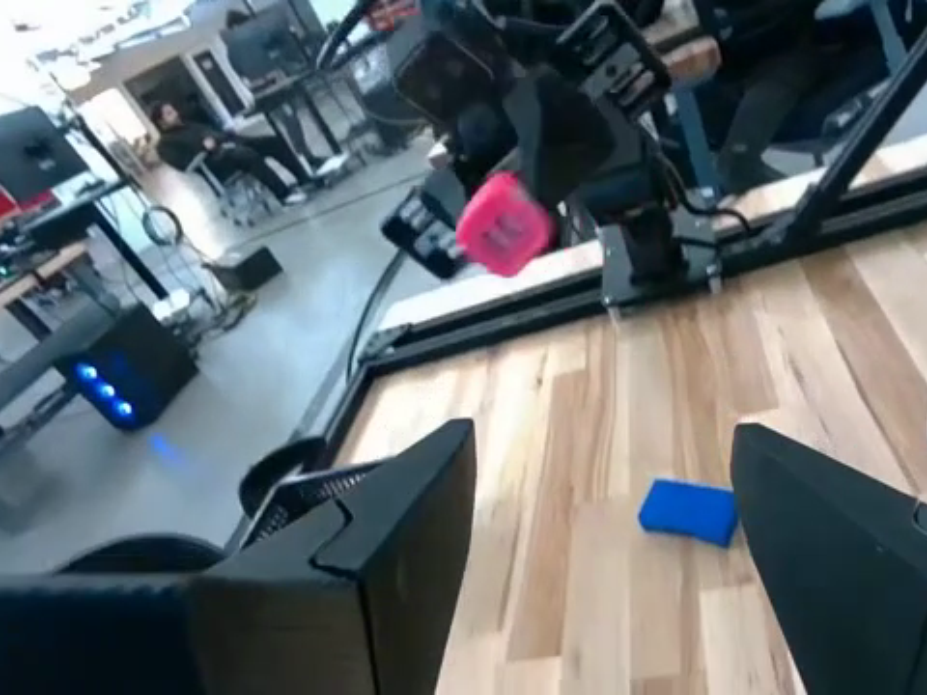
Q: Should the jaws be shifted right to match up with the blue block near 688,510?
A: Yep
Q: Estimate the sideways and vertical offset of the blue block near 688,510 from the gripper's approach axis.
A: 7.8 centimeters right; 18.2 centimeters down.
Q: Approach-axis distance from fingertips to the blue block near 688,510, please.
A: 25.4 centimeters.
